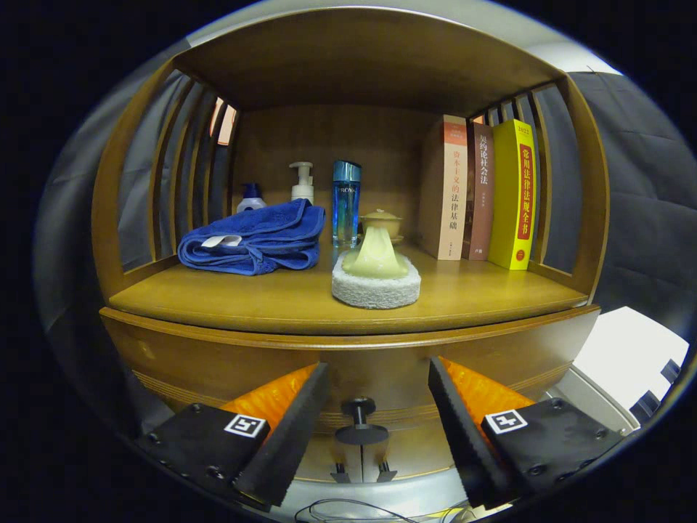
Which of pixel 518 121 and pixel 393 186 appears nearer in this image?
pixel 518 121

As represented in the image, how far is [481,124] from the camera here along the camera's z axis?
29.3 cm

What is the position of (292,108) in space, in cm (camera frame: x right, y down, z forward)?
(-14.1, -40.7, 43.0)

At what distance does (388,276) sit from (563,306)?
19.7 centimetres

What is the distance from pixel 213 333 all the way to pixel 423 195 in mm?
444

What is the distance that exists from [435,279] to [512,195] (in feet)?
0.66

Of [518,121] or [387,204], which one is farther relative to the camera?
[387,204]

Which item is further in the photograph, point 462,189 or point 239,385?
point 462,189

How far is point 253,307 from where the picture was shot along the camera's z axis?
17.7cm

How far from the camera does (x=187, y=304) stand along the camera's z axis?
172mm

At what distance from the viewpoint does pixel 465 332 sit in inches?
5.70

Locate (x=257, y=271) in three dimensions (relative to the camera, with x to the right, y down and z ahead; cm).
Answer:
(-10.3, 1.2, 25.4)

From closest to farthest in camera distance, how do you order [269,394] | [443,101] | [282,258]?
[269,394], [282,258], [443,101]

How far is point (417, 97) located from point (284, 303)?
51.5 cm

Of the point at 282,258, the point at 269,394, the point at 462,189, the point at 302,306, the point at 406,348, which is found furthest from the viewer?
the point at 462,189

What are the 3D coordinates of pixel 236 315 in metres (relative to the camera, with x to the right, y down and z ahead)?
(-0.086, 0.045, 0.162)

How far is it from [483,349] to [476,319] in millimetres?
29

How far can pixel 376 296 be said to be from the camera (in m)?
0.18

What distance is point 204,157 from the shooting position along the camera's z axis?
33.6 cm

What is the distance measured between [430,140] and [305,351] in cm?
44.6

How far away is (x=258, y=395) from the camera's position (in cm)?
9.6

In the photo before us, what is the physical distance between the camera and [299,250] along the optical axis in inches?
10.80

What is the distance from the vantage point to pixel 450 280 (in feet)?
0.81
